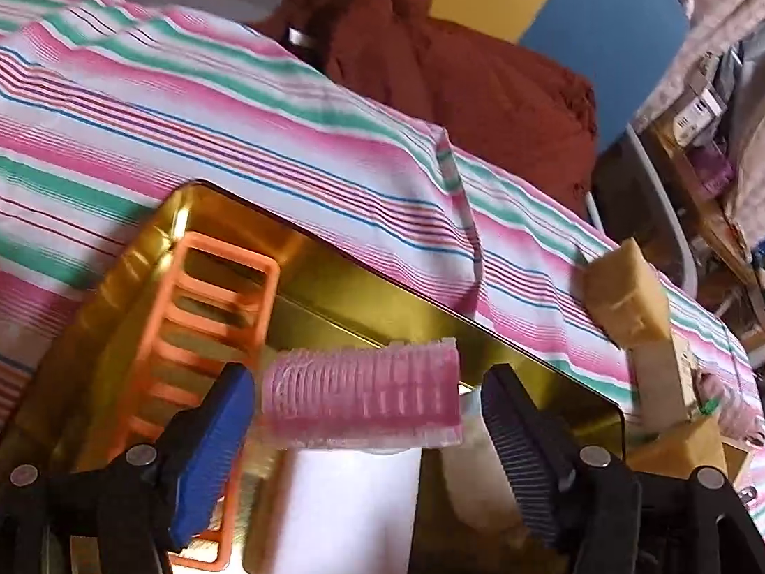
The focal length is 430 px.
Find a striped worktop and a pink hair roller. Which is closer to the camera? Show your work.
Striped worktop: pixel (26, 130), depth ≈ 18.5 cm
Pink hair roller: pixel (361, 400), depth ≈ 12.4 cm
Depths: 12.4 < 18.5
Closer to the camera: pink hair roller
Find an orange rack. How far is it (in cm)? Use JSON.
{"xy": [194, 346], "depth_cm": 17.4}
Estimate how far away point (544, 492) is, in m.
0.070
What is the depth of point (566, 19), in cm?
71.1
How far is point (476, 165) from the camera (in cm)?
37.4
